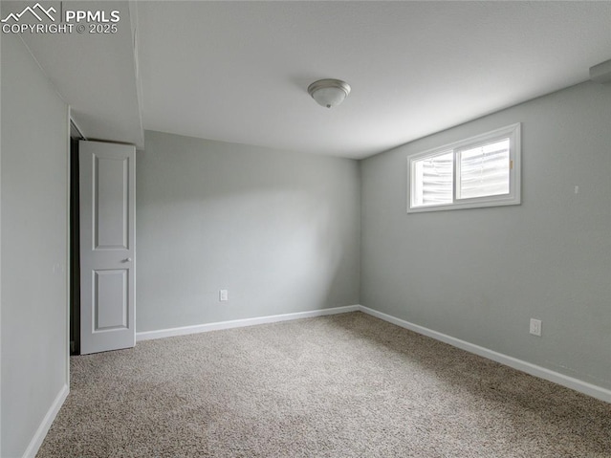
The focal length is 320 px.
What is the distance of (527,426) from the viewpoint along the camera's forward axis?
1.98m

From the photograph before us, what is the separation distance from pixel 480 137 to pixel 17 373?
380 centimetres

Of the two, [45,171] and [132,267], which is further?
[132,267]

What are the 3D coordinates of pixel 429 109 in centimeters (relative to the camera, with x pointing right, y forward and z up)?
(114, 298, 110)

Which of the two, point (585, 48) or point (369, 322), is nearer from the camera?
point (585, 48)

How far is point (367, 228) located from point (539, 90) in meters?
2.63

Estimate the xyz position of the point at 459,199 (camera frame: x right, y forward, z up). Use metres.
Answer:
(1.60, 3.38, 0.31)

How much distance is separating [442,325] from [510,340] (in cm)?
74

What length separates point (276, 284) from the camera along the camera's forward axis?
4313mm

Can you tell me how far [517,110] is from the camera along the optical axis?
2.85 m

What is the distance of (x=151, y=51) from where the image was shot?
203 centimetres

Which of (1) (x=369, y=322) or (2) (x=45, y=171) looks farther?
(1) (x=369, y=322)

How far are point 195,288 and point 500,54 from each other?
3578 millimetres

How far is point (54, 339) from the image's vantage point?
2.10m

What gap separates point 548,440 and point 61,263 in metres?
3.25

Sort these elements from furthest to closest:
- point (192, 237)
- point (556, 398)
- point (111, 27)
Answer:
point (192, 237), point (556, 398), point (111, 27)

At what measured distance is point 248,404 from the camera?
7.30ft

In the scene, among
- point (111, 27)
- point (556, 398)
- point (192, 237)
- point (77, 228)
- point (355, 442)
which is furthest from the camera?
point (192, 237)

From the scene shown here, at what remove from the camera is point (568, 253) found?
2.50m

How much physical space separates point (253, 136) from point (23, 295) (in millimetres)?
2721

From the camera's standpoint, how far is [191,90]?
2.61m

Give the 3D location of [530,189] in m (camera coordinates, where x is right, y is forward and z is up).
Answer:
(1.90, 2.75, 0.33)

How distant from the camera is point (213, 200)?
12.9ft
